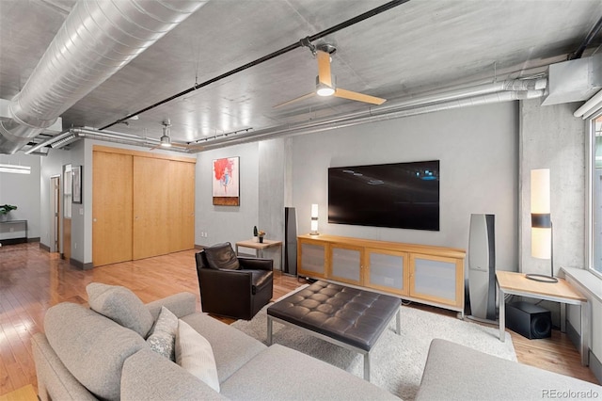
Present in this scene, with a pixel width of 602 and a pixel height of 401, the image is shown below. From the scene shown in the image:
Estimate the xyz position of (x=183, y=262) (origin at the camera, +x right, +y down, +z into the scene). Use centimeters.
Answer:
(-264, 139, 599)

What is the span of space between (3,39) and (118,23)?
5.99 feet

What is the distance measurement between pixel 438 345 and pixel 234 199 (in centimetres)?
548

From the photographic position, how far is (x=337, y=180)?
4730 mm

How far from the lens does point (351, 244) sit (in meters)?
4.07

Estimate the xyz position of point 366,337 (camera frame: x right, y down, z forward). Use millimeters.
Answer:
(483, 1012, 1969)

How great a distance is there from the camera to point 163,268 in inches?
215

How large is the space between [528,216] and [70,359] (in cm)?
423

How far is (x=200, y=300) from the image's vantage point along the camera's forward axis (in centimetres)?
361

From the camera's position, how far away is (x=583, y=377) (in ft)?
7.27

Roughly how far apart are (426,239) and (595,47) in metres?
2.61

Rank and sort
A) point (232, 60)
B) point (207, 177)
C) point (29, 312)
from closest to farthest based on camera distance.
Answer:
point (232, 60), point (29, 312), point (207, 177)

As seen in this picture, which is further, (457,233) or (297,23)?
(457,233)

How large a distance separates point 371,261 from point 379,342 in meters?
1.34

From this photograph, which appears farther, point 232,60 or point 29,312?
point 29,312

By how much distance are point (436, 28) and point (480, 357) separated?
2.48 metres

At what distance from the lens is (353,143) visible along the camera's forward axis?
4.59 meters

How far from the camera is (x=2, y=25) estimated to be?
2104 millimetres

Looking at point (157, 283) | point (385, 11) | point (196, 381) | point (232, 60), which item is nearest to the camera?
point (196, 381)

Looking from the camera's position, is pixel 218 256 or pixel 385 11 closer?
pixel 385 11

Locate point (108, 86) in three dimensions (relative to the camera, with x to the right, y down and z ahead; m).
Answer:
(-2.37, -1.41, 3.28)

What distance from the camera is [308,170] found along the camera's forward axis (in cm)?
512

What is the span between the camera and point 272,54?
2.42m
